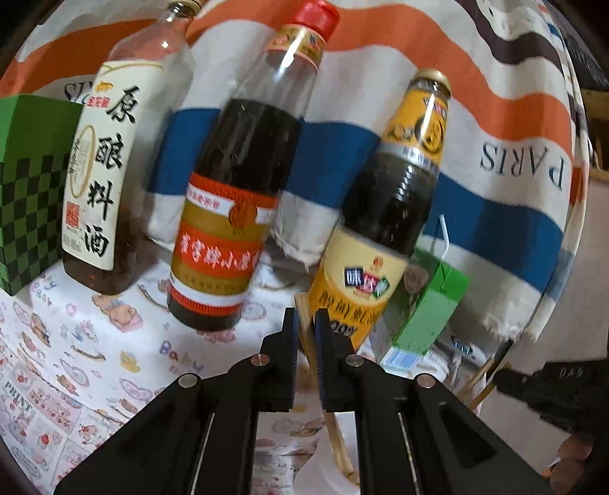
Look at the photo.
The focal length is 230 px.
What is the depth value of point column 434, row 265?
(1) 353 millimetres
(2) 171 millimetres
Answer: (2)
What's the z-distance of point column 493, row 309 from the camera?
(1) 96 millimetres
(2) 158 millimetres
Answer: (2)
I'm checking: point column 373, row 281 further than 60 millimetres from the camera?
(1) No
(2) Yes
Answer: (2)
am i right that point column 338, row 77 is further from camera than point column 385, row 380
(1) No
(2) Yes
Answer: (2)
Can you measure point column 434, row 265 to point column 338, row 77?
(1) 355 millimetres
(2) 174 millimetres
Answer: (2)
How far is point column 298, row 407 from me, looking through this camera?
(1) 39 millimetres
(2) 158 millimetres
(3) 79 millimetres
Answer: (2)
